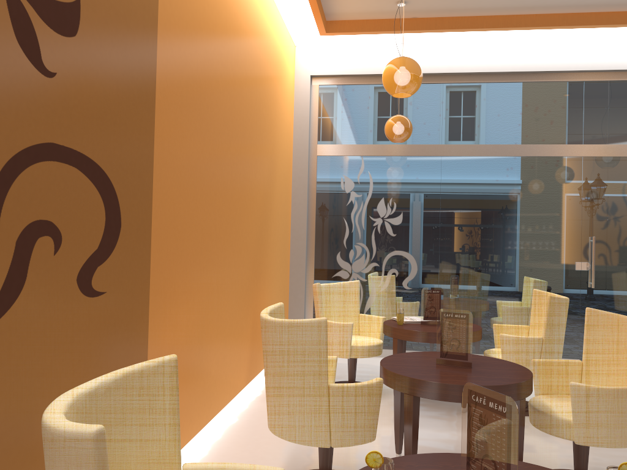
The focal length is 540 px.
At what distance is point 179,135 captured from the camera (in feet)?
10.4

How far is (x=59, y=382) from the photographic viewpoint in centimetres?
207

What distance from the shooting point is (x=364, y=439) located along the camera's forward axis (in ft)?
9.23

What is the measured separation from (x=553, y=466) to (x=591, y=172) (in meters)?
4.09

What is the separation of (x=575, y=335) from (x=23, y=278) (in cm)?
620

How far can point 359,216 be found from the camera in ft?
22.3

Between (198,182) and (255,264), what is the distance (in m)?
1.68

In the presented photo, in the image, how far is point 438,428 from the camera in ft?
13.6

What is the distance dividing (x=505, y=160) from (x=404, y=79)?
3153 mm

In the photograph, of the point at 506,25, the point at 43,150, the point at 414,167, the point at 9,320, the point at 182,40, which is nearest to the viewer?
the point at 9,320

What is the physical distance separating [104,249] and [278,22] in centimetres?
419

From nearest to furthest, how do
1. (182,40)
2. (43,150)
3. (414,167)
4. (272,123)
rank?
(43,150) → (182,40) → (272,123) → (414,167)

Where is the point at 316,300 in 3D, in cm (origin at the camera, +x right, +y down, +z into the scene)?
(3, 61, 512)

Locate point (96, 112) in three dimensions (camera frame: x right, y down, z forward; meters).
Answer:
(-0.91, -0.51, 2.29)

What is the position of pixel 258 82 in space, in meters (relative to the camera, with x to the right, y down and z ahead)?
(-0.51, -1.42, 5.03)

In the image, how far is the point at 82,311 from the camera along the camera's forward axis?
222cm

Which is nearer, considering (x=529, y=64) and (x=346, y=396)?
(x=346, y=396)

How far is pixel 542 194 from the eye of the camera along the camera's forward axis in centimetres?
649

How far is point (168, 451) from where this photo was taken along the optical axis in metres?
1.67

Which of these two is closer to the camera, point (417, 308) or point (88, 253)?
point (88, 253)

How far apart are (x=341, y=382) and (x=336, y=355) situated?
593 mm

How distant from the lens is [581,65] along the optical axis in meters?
6.37

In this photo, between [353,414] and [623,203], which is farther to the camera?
[623,203]
